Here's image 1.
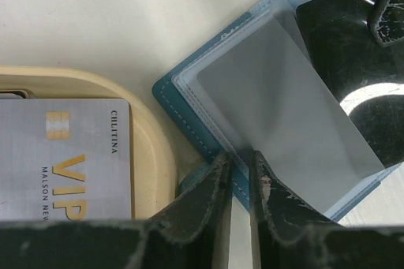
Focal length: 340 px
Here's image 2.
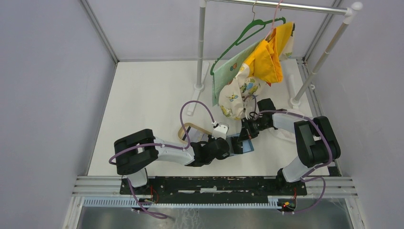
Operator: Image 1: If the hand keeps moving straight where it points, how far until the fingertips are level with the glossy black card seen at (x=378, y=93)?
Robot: 2.5 centimetres
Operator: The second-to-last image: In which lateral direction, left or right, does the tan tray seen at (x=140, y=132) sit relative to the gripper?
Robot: Left
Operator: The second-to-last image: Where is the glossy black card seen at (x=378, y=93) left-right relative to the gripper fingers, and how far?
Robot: 6.3 centimetres right
